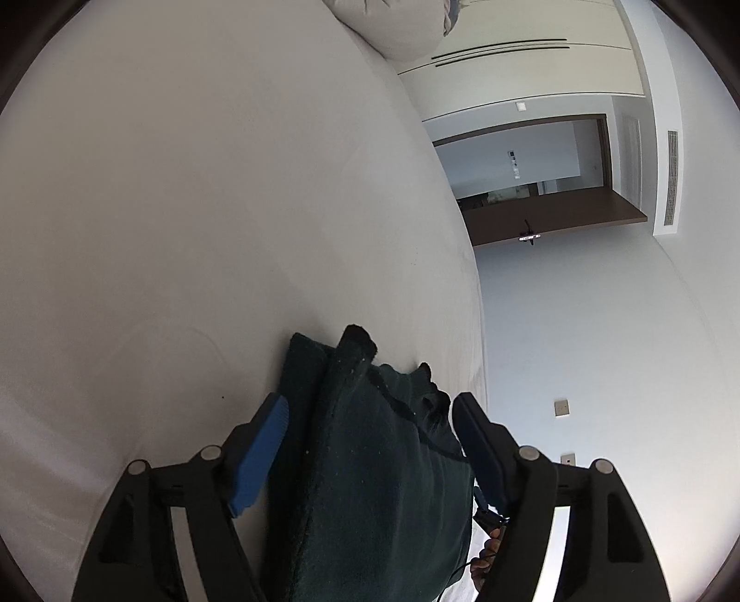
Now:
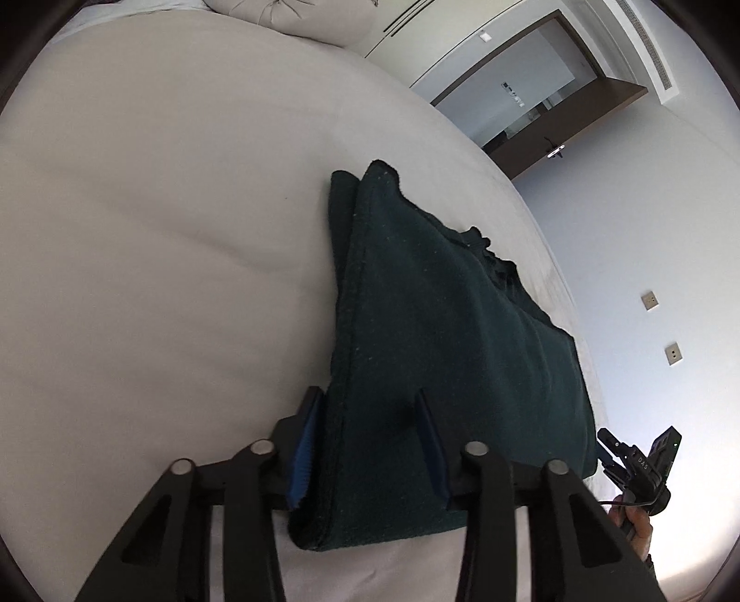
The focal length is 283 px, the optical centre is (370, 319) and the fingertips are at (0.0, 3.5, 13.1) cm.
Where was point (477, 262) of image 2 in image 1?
[414, 428]
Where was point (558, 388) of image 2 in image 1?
[444, 534]
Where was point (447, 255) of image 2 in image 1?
[390, 452]
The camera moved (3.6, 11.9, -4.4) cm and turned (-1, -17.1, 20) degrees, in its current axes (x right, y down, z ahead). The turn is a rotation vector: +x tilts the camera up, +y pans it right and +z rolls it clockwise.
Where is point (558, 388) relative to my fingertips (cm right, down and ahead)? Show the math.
Same point in image 1: (444, 534)
Lens distortion: too large to triangulate
Depth by eye ~ 26.7 cm
Right of the camera ~ 21.8 cm
Down from the camera ~ 8.0 cm
Offset = (right, down, depth) - fingertips = (21.8, 8.0, 26.7) - (0.0, 3.5, 13.1) = (21.8, 4.5, 13.6) cm
Is that point where the fingertips would close? no
